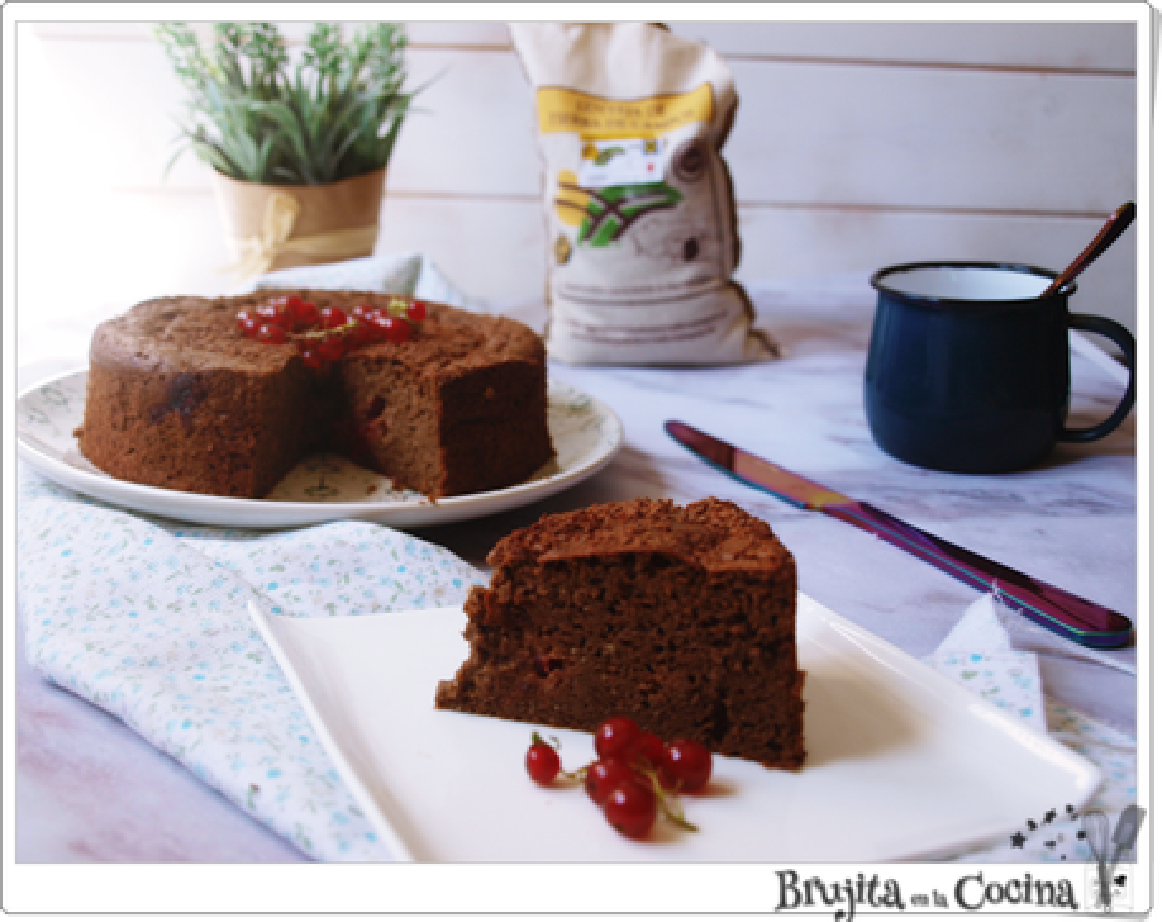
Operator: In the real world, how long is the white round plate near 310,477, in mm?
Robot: 237 mm
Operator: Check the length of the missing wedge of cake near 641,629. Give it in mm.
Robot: 97 mm
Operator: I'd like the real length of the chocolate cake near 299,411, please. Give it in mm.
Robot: 180 mm
